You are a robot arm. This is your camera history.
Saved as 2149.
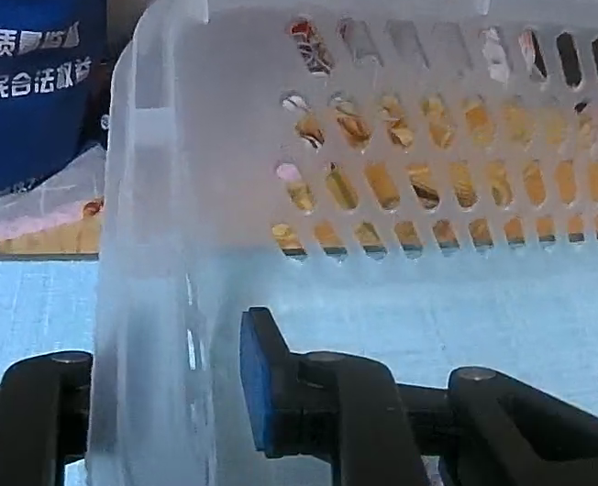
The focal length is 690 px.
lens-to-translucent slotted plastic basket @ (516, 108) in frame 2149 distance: 23cm
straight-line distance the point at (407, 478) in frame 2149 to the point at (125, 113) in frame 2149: 10cm
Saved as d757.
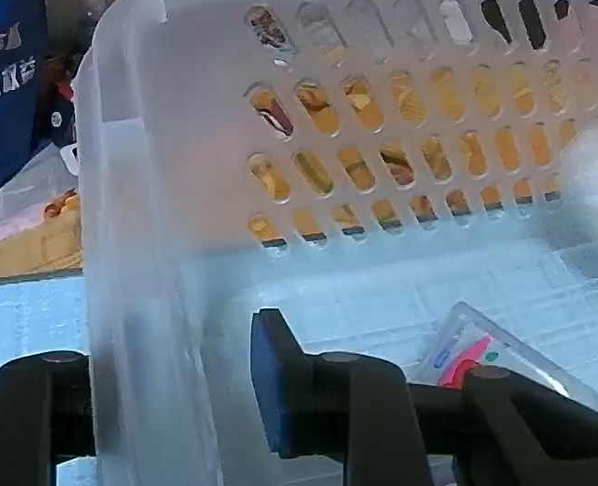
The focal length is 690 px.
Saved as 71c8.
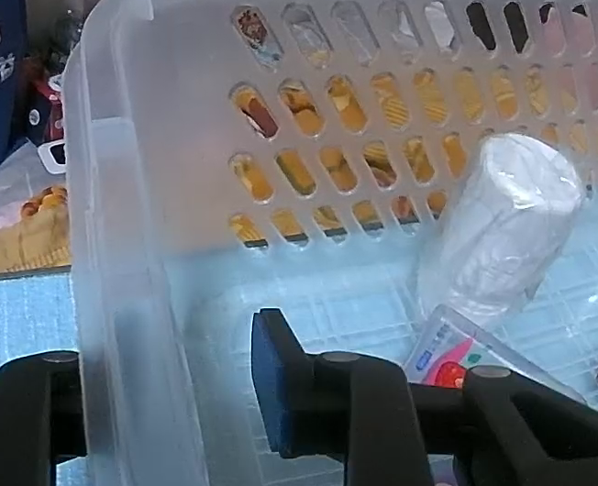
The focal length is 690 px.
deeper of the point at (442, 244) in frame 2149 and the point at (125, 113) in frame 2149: the point at (442, 244) in frame 2149
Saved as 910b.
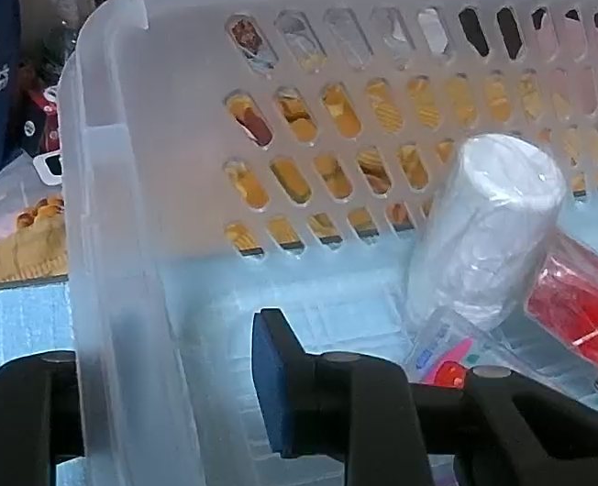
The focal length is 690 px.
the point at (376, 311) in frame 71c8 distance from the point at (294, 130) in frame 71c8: 8cm
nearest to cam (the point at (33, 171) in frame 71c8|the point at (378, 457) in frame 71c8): the point at (378, 457) in frame 71c8
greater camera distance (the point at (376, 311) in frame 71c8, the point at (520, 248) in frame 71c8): the point at (376, 311) in frame 71c8
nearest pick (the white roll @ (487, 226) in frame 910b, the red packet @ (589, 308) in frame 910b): the white roll
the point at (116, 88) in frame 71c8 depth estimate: 15cm
